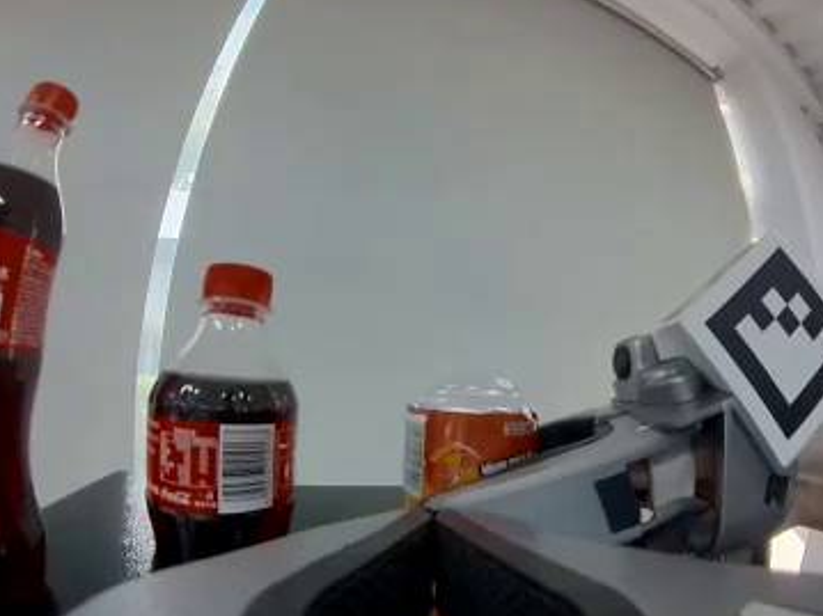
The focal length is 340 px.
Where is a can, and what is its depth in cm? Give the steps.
Position in the image: (468, 445)
Edges: (405, 453), (528, 408)
Size in the image = √((528 - 405)² + (453 - 408)²) = 131 px
Real size ≈ 5.7 cm
Depth = focal length · real size / size in the image = 340 · 5.7 / 131 = 14.8 cm
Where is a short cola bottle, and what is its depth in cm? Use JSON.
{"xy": [221, 440], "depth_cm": 10.4}
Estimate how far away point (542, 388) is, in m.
0.679
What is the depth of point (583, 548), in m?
0.076
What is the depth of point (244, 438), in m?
0.109
